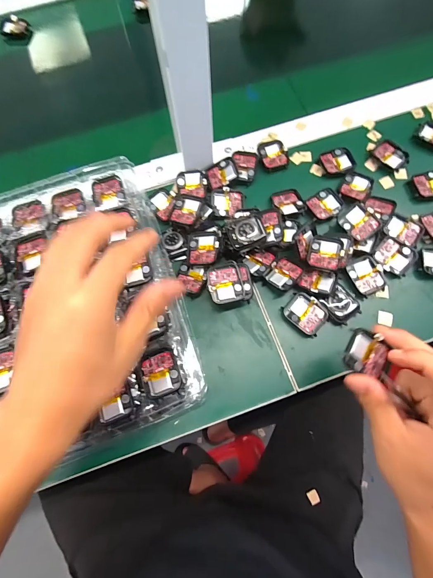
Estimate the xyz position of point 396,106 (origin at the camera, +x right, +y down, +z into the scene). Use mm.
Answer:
(265, -268, 432)

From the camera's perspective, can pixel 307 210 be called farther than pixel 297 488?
No

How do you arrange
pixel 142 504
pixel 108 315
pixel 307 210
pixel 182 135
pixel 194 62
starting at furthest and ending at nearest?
pixel 142 504, pixel 307 210, pixel 182 135, pixel 194 62, pixel 108 315

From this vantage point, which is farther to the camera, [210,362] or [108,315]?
[210,362]

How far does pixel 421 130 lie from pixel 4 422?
564 mm

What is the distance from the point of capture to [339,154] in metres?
0.397

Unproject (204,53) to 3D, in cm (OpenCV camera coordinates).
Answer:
(-1.1, -21.1, 26.4)

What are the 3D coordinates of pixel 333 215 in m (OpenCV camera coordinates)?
(0.146, -0.092, 0.367)

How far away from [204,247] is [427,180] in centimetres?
30.7

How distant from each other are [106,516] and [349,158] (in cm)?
70.7

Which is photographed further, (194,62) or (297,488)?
(297,488)

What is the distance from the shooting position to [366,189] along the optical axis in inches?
14.99

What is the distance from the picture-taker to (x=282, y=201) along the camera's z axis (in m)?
0.378

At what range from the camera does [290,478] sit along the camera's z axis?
17.50 inches

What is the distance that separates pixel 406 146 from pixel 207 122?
11.04 inches

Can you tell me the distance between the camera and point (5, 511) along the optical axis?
0.600 feet

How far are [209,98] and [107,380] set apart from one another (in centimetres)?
29.0

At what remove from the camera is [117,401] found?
0.273m

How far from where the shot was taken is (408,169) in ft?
1.287

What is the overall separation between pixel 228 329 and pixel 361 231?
19.8cm

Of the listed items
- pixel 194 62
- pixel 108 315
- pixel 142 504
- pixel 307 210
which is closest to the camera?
pixel 108 315

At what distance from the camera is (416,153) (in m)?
0.400

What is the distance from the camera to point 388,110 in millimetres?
428
